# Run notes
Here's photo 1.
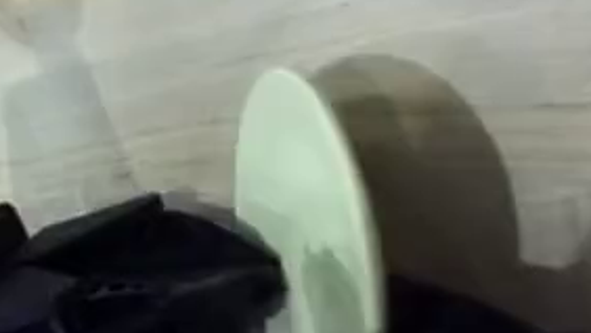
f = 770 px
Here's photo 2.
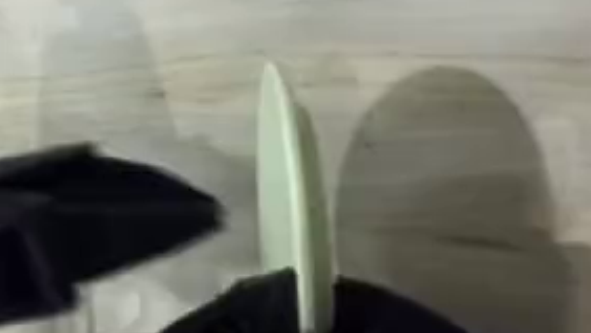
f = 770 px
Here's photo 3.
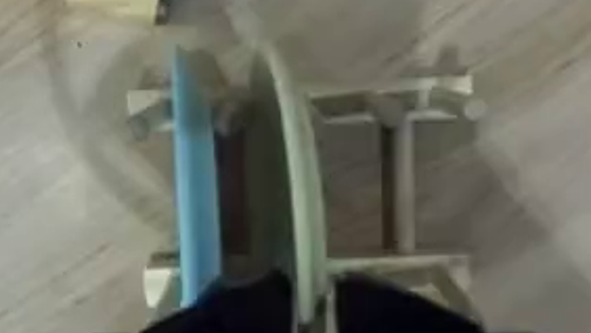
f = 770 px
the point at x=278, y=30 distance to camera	29.4 cm
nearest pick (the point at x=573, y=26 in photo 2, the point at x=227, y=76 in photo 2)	the point at x=573, y=26 in photo 2
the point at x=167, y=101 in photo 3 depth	27.7 cm
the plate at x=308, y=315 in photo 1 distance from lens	22.1 cm
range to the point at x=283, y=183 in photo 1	23.4 cm
